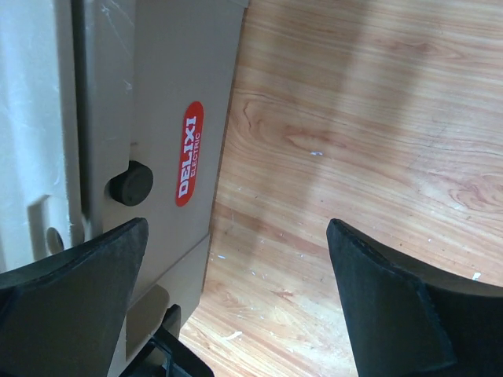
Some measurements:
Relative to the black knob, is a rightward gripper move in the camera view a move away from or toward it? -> Away from
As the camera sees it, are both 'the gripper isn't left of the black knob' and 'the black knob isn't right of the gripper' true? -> Yes
